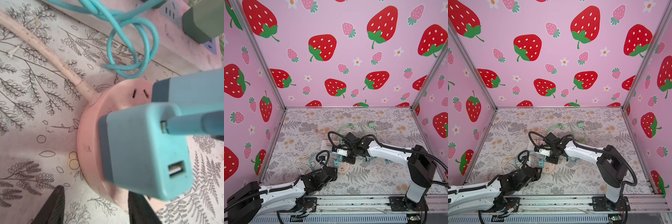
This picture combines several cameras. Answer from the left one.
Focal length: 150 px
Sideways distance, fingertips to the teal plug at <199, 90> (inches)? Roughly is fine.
right by 2 inches
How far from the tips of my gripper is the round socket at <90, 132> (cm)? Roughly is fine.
4 centimetres
